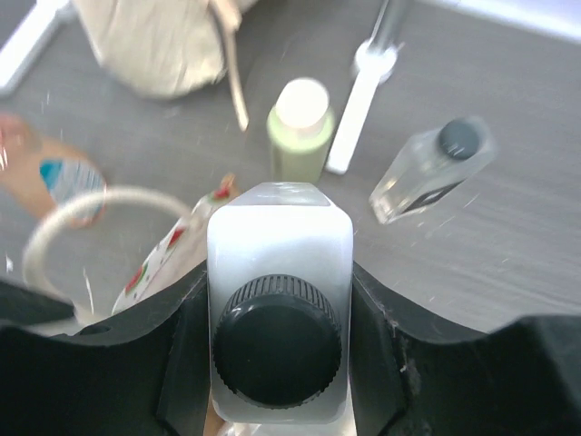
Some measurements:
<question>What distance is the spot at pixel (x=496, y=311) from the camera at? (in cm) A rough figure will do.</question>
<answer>44 centimeters</answer>
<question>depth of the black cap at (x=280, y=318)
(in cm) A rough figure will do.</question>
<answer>9 centimeters</answer>
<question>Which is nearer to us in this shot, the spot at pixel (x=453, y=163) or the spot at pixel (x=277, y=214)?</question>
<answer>the spot at pixel (x=277, y=214)</answer>
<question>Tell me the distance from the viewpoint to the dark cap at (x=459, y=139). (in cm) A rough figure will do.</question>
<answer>30 centimeters</answer>
